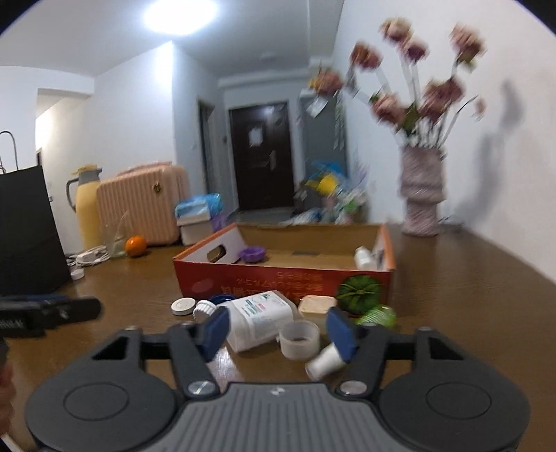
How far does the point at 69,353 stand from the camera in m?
0.26

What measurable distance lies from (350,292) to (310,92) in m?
3.17

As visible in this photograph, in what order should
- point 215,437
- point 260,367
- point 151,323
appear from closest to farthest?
point 215,437
point 260,367
point 151,323

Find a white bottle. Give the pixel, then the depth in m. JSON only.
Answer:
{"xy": [261, 318], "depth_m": 0.276}

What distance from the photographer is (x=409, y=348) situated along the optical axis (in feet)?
0.26

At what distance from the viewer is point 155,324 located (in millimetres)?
341

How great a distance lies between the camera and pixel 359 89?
1.81 metres

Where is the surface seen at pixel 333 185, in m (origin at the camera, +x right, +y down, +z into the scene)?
(0.565, -0.693, 2.631)

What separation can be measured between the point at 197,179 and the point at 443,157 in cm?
332.1

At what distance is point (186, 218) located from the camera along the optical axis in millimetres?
668

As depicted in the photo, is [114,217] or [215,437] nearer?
[215,437]

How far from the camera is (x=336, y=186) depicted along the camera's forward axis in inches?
101.67

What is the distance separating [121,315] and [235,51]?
393.9 cm

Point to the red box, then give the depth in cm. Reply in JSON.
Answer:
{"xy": [278, 278], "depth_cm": 33.7}

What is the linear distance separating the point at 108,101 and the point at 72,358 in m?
3.65

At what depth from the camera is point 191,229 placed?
685 mm

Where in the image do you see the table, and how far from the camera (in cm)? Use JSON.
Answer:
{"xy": [468, 296], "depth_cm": 32.3}

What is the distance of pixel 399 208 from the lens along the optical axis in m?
1.35

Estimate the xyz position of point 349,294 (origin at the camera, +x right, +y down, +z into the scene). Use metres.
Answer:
(0.088, 0.054, 0.312)

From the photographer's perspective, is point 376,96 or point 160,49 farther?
point 160,49

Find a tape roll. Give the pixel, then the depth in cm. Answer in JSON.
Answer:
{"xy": [299, 339], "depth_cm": 26.7}
